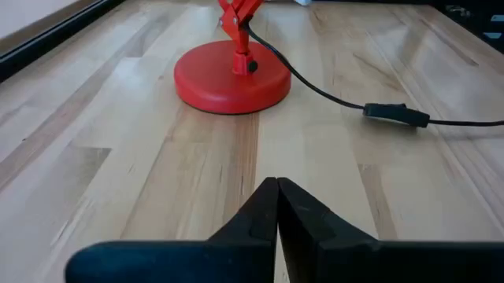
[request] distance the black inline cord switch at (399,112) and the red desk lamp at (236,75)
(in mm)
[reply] 182 millimetres
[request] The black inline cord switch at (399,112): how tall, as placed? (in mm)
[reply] 23 millimetres
